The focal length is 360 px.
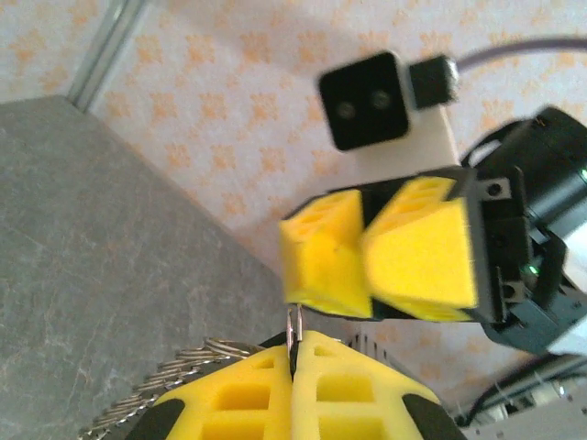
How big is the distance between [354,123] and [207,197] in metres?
0.57

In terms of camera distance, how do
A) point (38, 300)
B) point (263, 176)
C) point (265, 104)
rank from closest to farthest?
1. point (38, 300)
2. point (265, 104)
3. point (263, 176)

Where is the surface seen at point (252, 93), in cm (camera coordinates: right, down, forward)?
(-6.2, -21.8, 61.9)

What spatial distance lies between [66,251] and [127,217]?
11.8 centimetres

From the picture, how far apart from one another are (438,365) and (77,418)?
70.4 centimetres

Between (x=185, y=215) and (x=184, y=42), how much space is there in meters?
0.29

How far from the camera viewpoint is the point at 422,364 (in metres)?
0.79

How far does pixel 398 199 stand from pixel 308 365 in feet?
0.27

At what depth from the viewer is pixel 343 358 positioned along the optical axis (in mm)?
76

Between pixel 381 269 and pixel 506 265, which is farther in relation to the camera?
pixel 506 265

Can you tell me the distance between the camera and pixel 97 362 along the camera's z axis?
381 millimetres

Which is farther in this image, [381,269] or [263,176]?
[263,176]

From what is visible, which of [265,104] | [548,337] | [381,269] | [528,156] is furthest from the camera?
[265,104]

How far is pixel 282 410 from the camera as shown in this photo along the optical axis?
0.06 m

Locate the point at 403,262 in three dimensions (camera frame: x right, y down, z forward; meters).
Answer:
(0.033, 0.012, 0.104)

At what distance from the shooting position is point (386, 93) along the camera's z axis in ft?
0.56

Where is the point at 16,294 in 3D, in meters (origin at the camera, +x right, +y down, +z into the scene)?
(-0.283, 0.077, 0.371)

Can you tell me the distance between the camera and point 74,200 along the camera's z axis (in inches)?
19.69

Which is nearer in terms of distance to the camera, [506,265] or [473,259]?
[473,259]

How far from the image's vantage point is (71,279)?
0.42m

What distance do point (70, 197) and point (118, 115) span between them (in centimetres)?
24.9

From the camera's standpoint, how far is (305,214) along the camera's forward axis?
153 millimetres

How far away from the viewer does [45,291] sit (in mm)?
392
